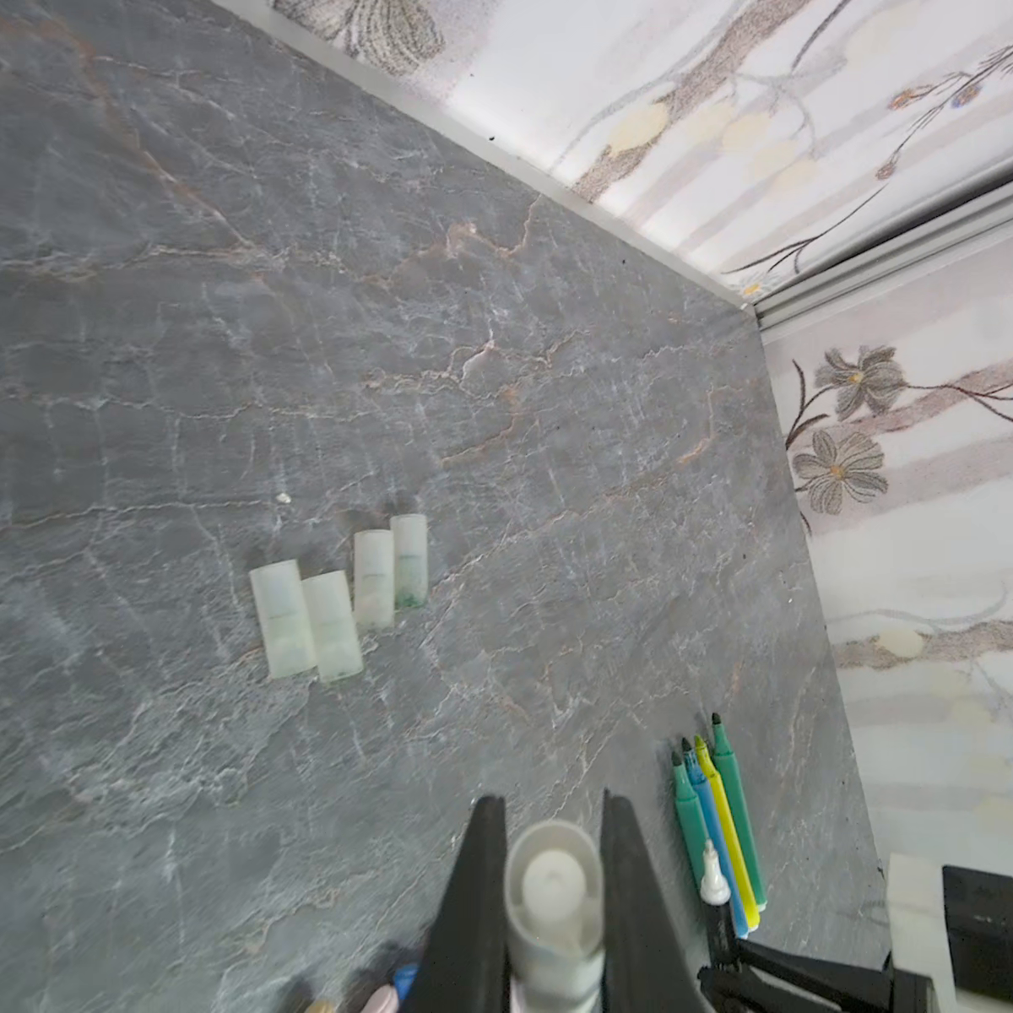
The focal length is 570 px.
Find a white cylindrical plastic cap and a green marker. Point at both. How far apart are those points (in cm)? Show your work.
White cylindrical plastic cap: at (277, 582), depth ≈ 19.5 cm
Green marker: at (721, 740), depth ≈ 39.5 cm
Gap in the image plane ≈ 24.8 cm
Depth gap = 39.5 - 19.5 = 20.0 cm
Total distance = sqrt(gap in the image plane^2 + depth gap^2) = sqrt(24.8^2 + 20.0^2) = 31.9 cm
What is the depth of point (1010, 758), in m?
0.61
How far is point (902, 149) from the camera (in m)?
0.52
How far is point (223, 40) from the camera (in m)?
0.23
